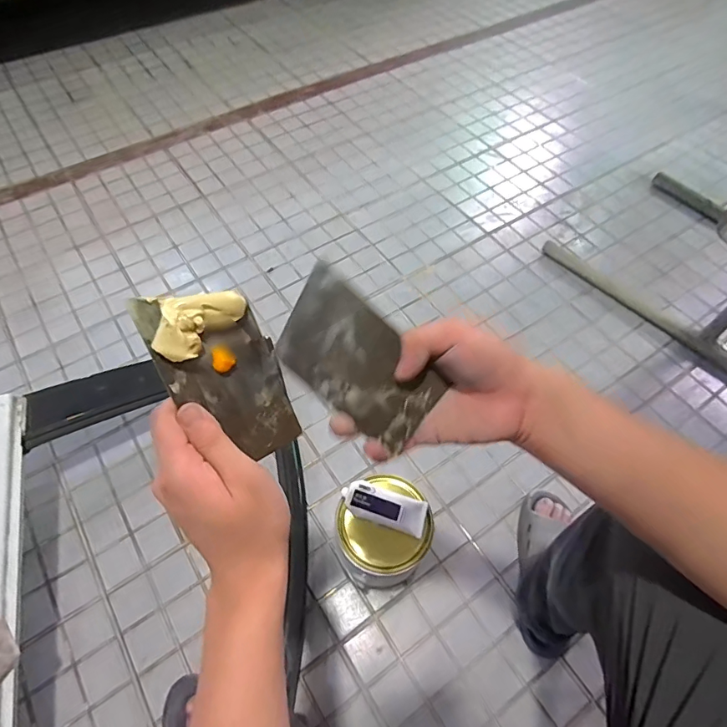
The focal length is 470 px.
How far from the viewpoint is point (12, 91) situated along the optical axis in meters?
1.932

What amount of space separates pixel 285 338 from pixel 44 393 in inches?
31.29

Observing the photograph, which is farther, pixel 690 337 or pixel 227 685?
pixel 690 337

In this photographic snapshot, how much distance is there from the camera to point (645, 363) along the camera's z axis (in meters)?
1.196

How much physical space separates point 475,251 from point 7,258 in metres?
1.366

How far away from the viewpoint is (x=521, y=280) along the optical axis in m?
1.328

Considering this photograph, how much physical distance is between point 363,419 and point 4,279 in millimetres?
1431

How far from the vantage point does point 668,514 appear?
320mm

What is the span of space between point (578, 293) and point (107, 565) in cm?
130.7

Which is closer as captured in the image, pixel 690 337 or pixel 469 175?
pixel 690 337

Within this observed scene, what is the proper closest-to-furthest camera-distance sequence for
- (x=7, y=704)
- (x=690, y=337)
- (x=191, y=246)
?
(x=7, y=704) → (x=690, y=337) → (x=191, y=246)

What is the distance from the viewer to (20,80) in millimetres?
1994

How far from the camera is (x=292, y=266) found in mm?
1349

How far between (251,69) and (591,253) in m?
1.634

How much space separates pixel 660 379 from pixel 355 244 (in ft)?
2.887

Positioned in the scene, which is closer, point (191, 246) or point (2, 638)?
point (2, 638)

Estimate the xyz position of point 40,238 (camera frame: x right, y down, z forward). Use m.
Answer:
(-0.964, -0.373, 1.390)

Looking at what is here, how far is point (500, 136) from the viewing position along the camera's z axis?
179.4 cm

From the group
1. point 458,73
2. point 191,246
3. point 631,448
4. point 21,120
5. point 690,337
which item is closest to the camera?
point 631,448

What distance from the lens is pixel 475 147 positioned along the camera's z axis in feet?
5.592

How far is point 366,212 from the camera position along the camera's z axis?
1.494 m

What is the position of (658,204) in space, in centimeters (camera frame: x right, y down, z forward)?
(101.9, -54.9, 160.7)

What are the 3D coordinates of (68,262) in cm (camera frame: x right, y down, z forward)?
(-84.5, -28.9, 133.5)
